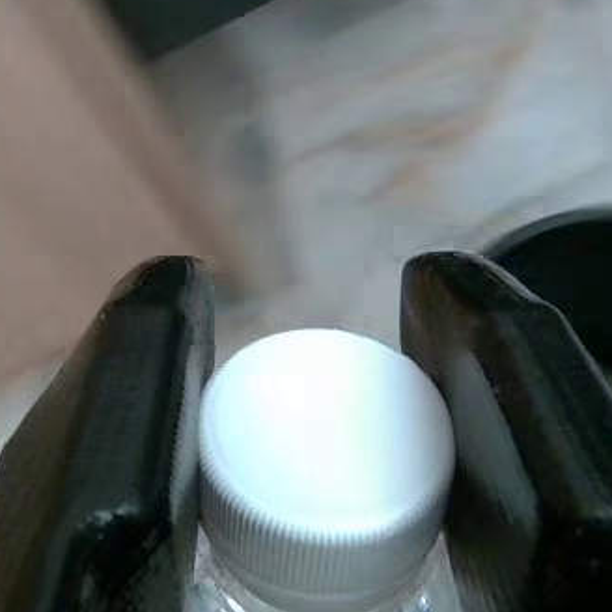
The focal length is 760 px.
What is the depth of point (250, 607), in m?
0.077
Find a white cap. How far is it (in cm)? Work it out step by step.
Location: (325, 430)
Edges: (202, 472), (450, 472)
Size in pixels = 450 − 202 = 248 px
True size ≈ 2.4 cm
Depth = focal length × true size / size in pixels = 760 × 2.4 / 248 = 7.4 cm
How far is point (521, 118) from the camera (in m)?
0.826
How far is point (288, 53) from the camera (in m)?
0.903
